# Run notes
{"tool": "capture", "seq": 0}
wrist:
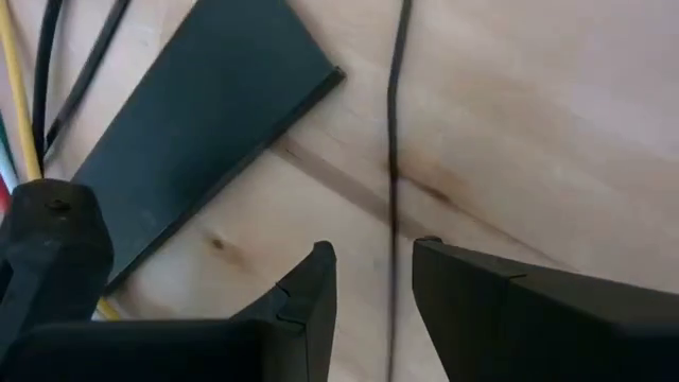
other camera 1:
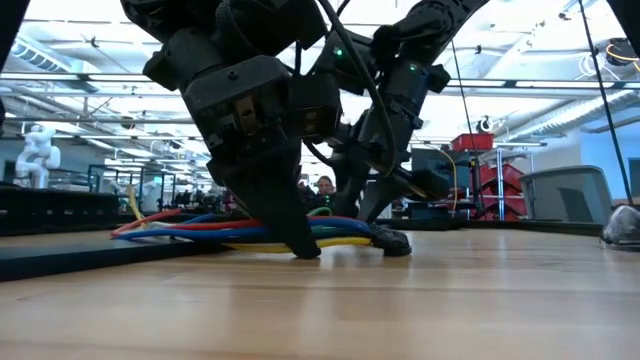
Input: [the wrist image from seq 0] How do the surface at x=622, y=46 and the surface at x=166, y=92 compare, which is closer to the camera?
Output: the surface at x=622, y=46
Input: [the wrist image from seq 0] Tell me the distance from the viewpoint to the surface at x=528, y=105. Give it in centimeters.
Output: approximately 9.1 cm
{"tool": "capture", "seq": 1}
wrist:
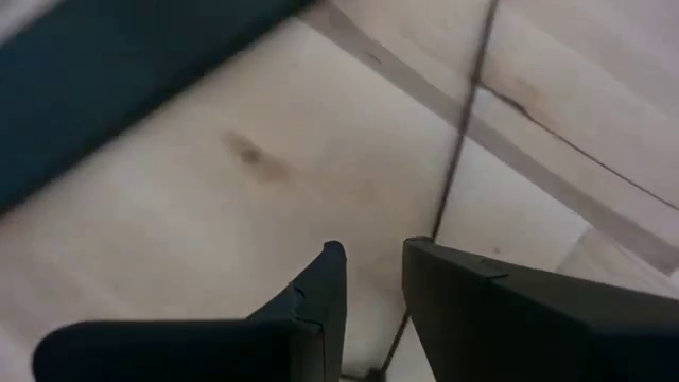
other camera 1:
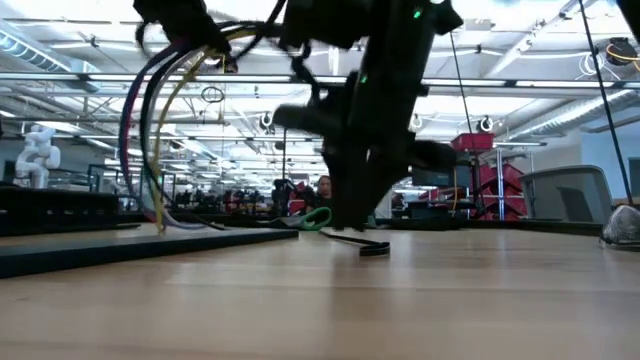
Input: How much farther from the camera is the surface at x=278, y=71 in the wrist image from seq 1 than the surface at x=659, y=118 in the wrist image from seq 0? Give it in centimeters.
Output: 4.4 cm
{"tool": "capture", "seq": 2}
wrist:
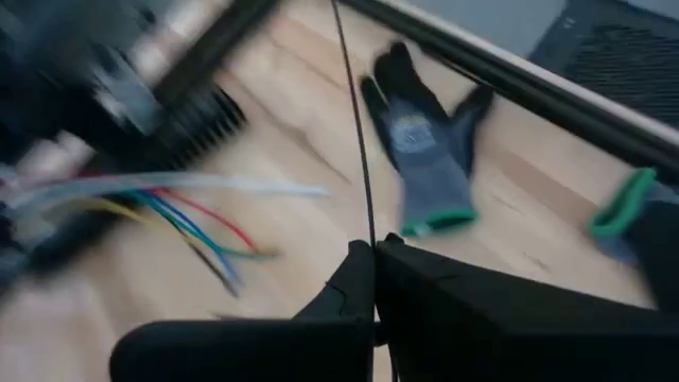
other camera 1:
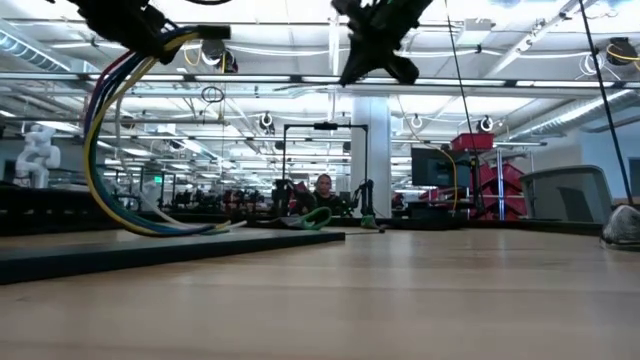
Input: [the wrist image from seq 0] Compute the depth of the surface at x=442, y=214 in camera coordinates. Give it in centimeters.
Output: approximately 10.7 cm
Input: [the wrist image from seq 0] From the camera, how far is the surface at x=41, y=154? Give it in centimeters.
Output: approximately 17.8 cm
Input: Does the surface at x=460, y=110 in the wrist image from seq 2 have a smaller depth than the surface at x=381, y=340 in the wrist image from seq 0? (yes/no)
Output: no
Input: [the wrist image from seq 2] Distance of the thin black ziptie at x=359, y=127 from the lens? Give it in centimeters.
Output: approximately 40.4 cm
